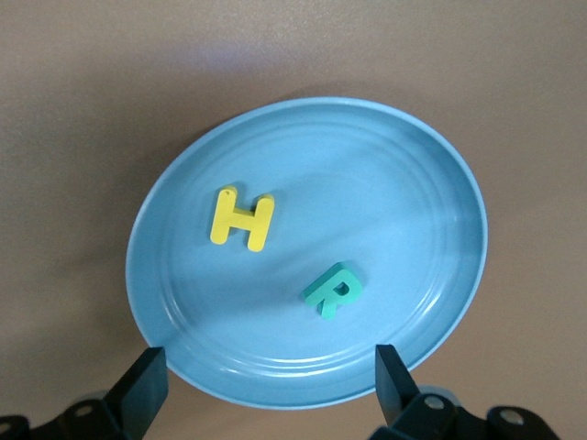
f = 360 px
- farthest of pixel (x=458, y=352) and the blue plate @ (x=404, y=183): pixel (x=458, y=352)
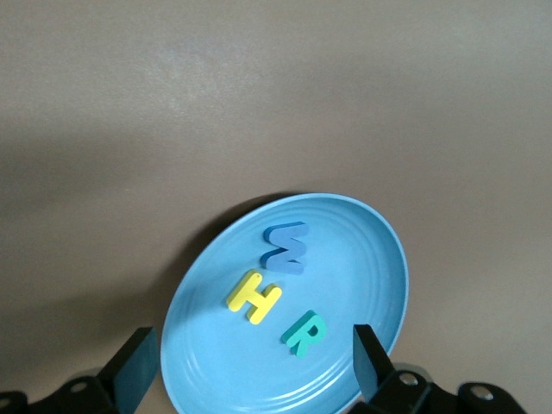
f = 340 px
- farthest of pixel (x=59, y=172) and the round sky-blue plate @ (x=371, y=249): the round sky-blue plate @ (x=371, y=249)
